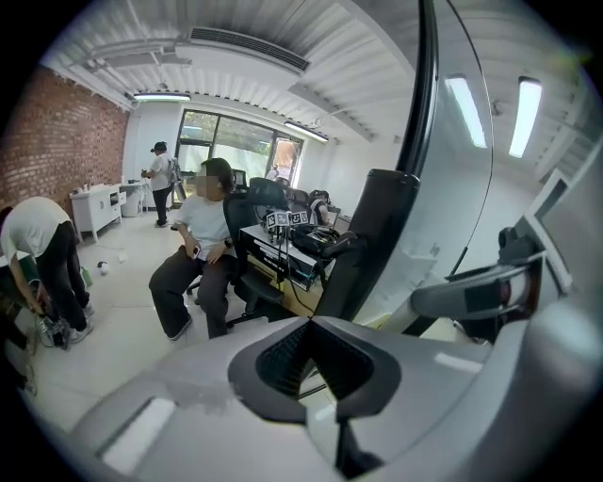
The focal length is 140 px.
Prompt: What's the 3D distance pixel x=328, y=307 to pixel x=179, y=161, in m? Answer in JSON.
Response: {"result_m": 4.060}

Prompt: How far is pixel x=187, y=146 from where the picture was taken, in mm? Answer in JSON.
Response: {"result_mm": 2314}

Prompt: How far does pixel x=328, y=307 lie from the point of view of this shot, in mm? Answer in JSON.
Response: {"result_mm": 133}

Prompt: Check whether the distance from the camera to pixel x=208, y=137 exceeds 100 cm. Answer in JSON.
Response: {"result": true}

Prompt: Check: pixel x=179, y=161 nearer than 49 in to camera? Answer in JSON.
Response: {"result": false}

